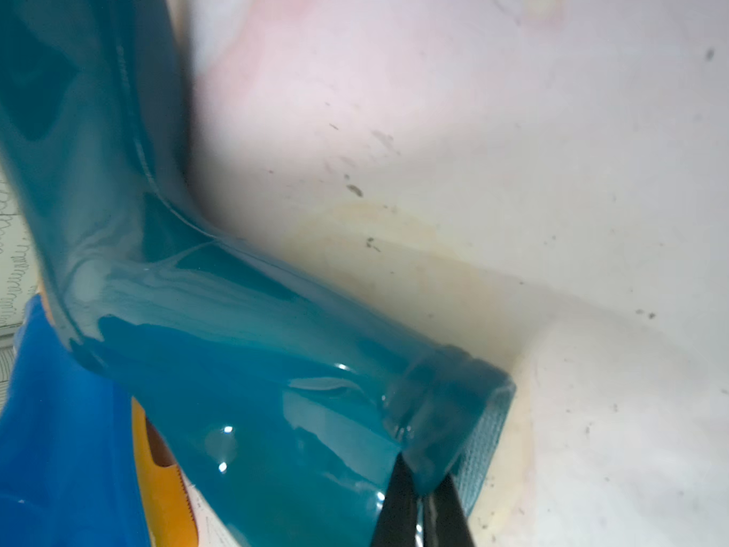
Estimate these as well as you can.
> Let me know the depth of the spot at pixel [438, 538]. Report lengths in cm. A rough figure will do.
6
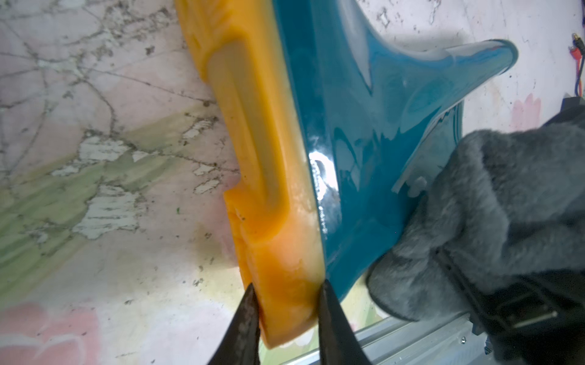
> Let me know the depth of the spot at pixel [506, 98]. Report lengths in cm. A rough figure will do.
27
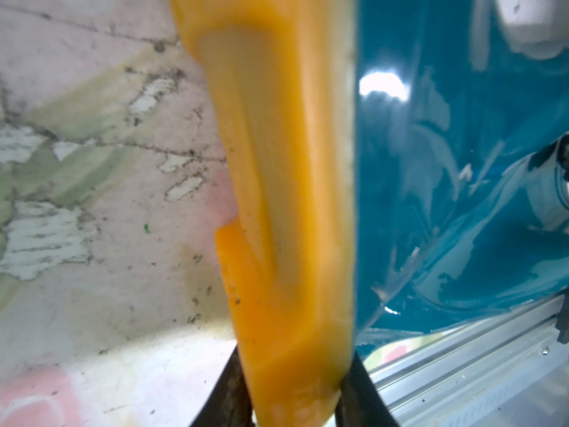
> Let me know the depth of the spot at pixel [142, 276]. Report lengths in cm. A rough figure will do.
10
